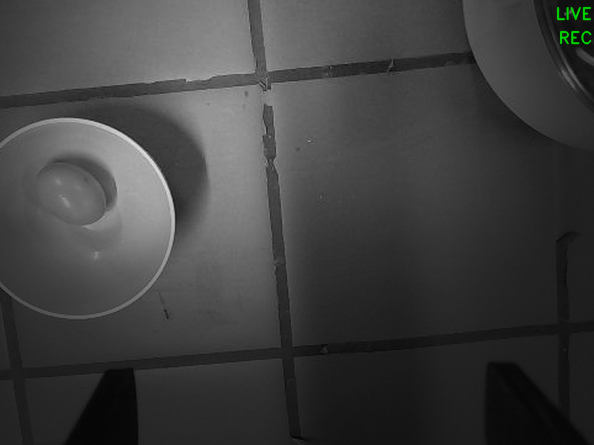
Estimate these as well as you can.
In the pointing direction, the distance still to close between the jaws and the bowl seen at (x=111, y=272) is 30.3 cm.
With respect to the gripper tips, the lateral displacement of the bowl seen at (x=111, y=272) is 13.6 cm to the left.
